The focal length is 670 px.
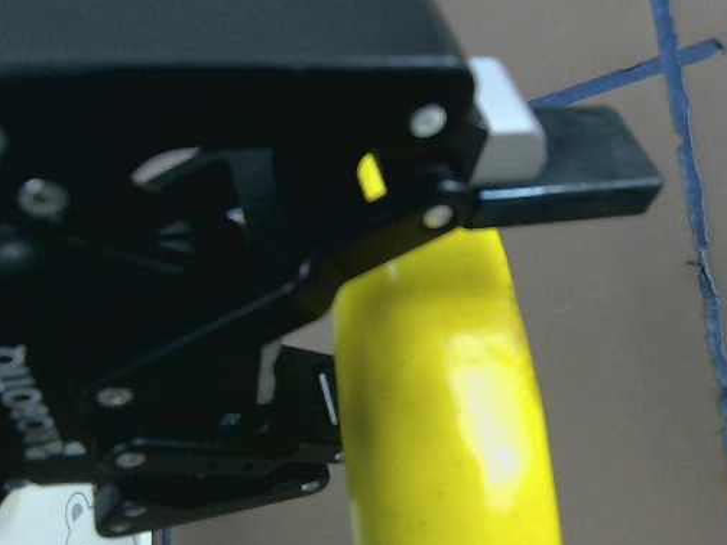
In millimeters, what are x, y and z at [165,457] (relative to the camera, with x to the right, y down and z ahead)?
(-39, 37, 133)

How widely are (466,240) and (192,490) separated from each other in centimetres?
8.5

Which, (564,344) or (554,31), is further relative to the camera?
(554,31)

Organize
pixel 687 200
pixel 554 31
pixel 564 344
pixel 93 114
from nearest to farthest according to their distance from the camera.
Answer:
pixel 93 114
pixel 687 200
pixel 564 344
pixel 554 31

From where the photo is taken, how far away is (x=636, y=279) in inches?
13.34

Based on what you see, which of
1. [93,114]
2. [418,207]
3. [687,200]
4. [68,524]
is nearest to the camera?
[93,114]

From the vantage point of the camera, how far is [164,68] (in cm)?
7.6

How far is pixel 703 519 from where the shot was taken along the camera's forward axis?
0.301 meters

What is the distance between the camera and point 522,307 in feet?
1.226

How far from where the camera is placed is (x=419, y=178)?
102 mm

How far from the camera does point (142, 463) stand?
0.430 feet

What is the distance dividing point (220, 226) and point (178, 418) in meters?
0.042

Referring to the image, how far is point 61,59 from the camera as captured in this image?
0.241ft

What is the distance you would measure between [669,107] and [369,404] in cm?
29.2

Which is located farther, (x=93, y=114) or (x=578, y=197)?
(x=578, y=197)

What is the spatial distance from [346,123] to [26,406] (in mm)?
73

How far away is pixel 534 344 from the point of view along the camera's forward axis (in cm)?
36.5

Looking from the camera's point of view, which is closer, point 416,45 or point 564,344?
point 416,45

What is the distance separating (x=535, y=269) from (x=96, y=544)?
0.426m

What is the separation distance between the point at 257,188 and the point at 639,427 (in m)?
0.277

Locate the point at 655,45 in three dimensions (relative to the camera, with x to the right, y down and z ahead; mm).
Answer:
(157, -122, 356)

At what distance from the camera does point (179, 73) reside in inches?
3.04

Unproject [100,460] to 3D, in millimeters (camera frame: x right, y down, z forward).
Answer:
(-50, 36, 129)
